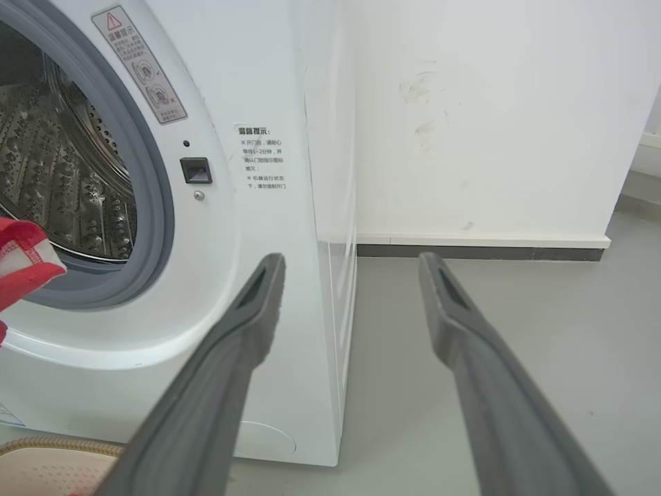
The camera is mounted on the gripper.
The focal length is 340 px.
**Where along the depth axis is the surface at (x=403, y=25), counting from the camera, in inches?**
about 27.8 inches

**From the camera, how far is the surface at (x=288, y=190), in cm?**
about 26.7 centimeters

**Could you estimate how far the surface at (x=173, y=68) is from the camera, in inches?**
about 9.7 inches

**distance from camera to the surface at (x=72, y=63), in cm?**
about 25.4 centimeters

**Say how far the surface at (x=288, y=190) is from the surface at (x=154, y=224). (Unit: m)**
about 0.146 meters

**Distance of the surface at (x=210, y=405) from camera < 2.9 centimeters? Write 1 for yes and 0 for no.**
0

